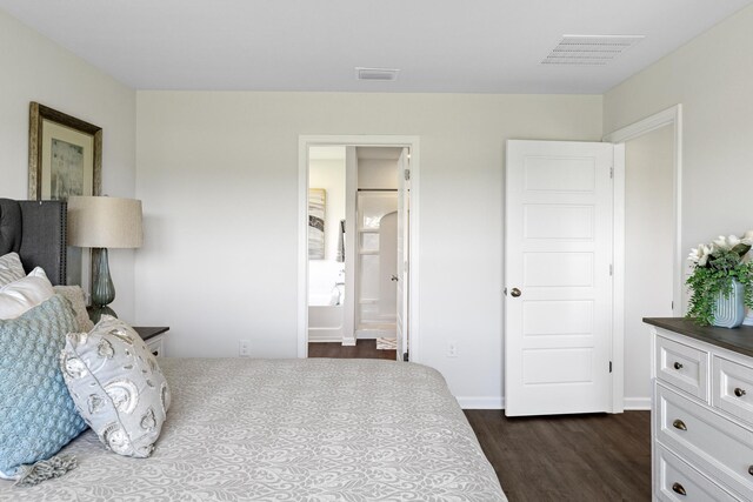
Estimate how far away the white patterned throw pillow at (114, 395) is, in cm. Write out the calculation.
Edges: (82, 332), (148, 457)
Real size ≈ 37.6 cm
Apparent size = √((148 − 82)² + (457 − 332)²) = 141 px
Focal length ≈ 430 px
Distance from the camera = focal length × real size ÷ apparent size = 430 × 37.6 ÷ 141 = 114.7 cm
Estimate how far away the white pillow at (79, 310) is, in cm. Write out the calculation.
Edges: (58, 285), (88, 331)
Real size ≈ 23.0 cm
Apparent size = √((88 − 58)² + (331 − 285)²) = 55 px
Distance from the camera = focal length × real size ÷ apparent size = 430 × 23.0 ÷ 55 = 179.8 cm
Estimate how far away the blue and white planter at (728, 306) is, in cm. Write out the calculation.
Edges: (733, 278), (727, 328)
Real size ≈ 21.5 cm
Apparent size = √((733 − 727)² + (328 − 278)²) = 50 px
Distance from the camera = focal length × real size ÷ apparent size = 430 × 21.5 ÷ 50 = 184.9 cm
